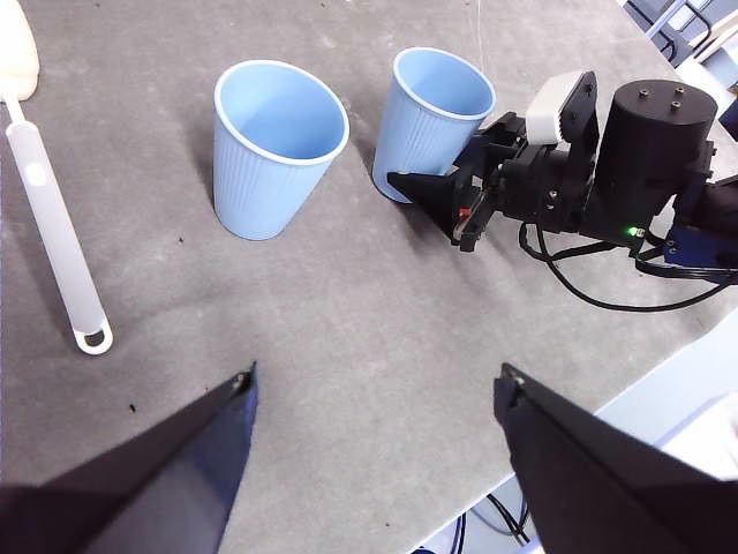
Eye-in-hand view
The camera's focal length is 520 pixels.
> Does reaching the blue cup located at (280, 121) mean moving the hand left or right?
left
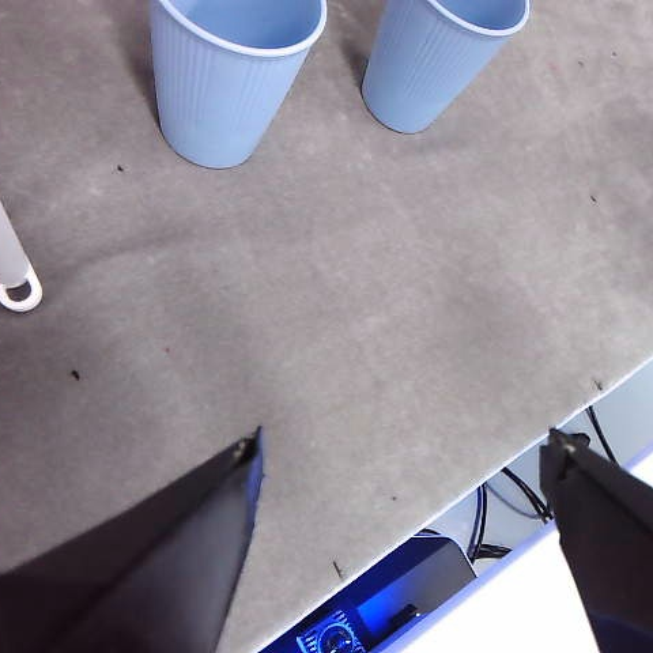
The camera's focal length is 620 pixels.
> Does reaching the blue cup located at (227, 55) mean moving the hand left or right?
left
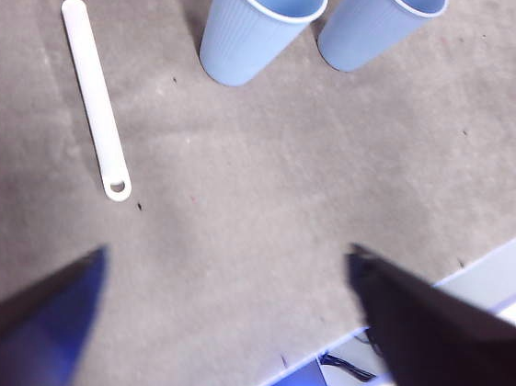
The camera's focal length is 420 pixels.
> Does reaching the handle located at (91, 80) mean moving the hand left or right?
left
